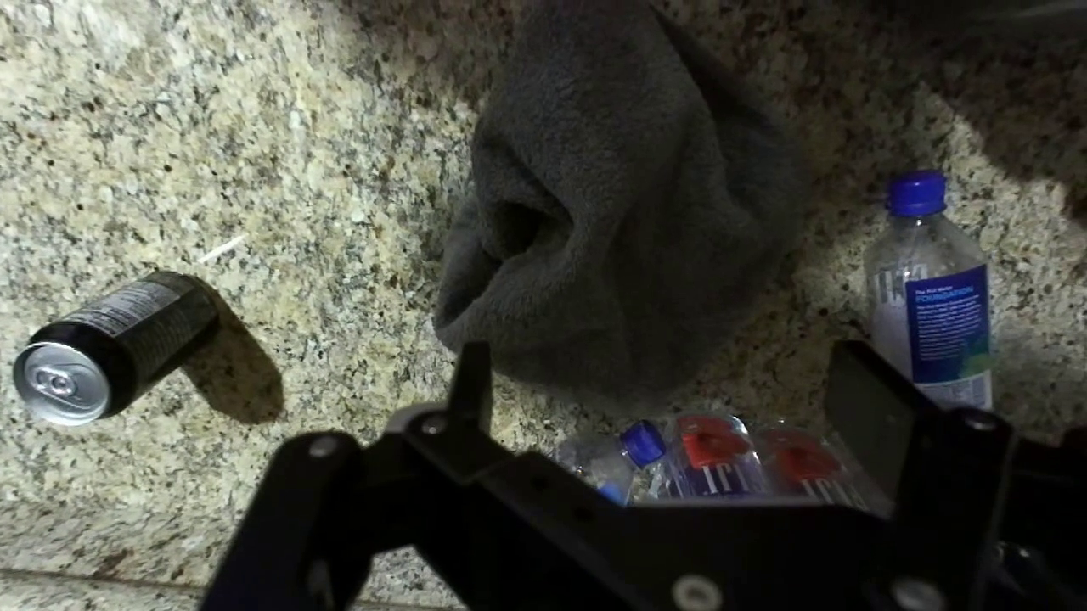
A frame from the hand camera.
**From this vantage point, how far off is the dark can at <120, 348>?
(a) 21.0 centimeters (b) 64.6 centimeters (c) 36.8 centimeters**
(c)

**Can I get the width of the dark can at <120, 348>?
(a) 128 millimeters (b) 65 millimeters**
(b)

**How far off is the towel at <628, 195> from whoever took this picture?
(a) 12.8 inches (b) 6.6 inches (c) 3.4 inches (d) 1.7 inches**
(a)

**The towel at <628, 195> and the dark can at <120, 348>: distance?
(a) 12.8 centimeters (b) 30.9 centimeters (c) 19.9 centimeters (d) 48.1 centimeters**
(b)

